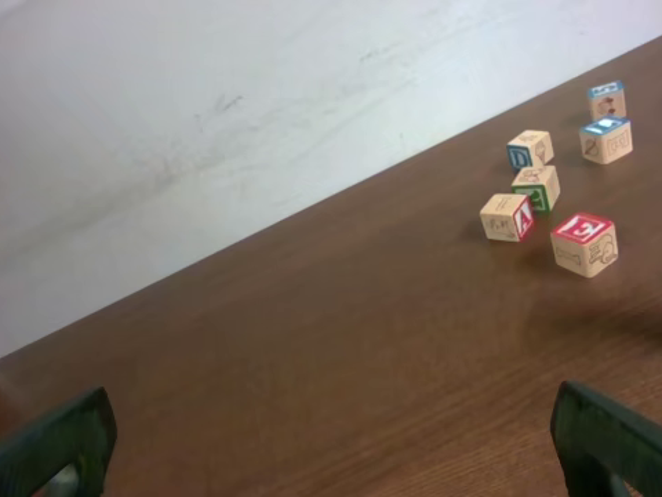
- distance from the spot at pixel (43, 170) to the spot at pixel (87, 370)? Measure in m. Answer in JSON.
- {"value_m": 0.255}
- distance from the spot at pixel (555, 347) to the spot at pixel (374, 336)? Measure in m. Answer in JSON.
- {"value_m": 0.135}
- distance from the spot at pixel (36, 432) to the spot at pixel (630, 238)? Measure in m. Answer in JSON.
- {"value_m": 0.374}
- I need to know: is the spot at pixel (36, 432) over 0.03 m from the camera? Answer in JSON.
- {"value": true}
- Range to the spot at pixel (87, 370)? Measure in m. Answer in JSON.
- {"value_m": 0.527}
